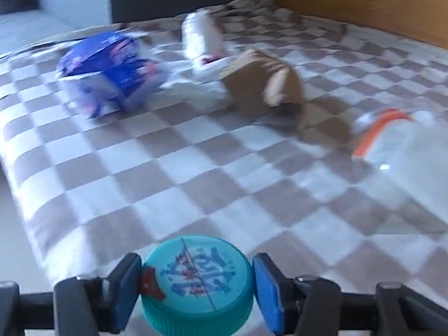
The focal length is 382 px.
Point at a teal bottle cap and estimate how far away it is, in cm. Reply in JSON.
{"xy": [197, 297], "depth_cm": 12.7}
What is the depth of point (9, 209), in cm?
109.9
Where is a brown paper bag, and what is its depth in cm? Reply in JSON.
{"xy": [263, 86], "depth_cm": 33.4}
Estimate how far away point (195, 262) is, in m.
0.139
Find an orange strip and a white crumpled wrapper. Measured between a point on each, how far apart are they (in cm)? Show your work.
Orange strip: at (378, 131), depth ~ 26.9 cm
White crumpled wrapper: at (202, 38), depth ~ 42.2 cm
Difference in the image plane ~ 18.1 cm
Depth difference = 42.2 - 26.9 = 15.3 cm
Distance = sqrt(difference in the image plane**2 + depth difference**2) = sqrt(18.1**2 + 15.3**2) = 23.7 cm
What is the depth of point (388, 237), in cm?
22.1
